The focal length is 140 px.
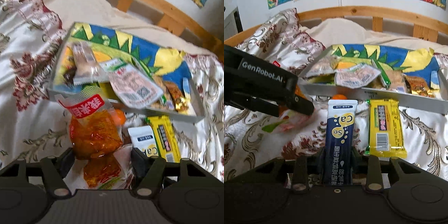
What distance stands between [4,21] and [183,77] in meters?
0.518

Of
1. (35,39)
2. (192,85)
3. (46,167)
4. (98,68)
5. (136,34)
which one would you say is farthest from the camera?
(136,34)

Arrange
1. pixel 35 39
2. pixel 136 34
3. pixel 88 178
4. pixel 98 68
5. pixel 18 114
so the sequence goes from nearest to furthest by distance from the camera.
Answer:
pixel 88 178, pixel 18 114, pixel 98 68, pixel 35 39, pixel 136 34

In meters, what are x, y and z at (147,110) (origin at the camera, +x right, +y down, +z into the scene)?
(0.067, -0.003, 0.260)

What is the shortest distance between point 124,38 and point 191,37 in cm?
40.3

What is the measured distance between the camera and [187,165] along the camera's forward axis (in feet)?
0.270

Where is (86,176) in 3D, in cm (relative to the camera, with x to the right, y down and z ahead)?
(-2.4, 6.4, 12.8)

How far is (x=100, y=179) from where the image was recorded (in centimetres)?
12.6

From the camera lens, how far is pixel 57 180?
0.065 m

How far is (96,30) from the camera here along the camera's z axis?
35.3cm

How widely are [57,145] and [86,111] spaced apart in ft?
0.302

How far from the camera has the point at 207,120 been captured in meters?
0.352

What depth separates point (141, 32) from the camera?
0.434 metres

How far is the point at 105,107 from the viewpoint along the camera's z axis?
0.136 m

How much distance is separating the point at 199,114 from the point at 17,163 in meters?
0.379

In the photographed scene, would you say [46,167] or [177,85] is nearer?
[46,167]

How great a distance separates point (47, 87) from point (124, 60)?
215 mm

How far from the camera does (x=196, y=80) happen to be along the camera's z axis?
0.409m

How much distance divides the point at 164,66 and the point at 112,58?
0.175 m

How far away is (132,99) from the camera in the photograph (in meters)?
0.246

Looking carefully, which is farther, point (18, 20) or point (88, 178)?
point (18, 20)

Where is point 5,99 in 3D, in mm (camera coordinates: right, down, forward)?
(-161, -21, 169)
